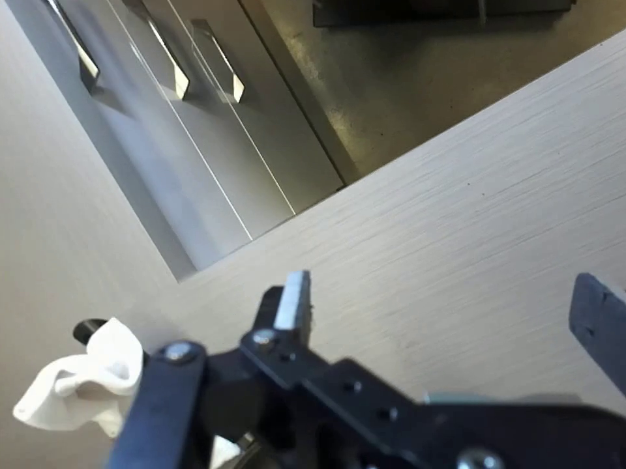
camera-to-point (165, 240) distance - 0.561 meters
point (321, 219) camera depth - 0.443 meters
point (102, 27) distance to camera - 0.692 meters
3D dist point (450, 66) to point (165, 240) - 0.994 meters
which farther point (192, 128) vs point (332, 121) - point (332, 121)
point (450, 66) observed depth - 1.260 meters
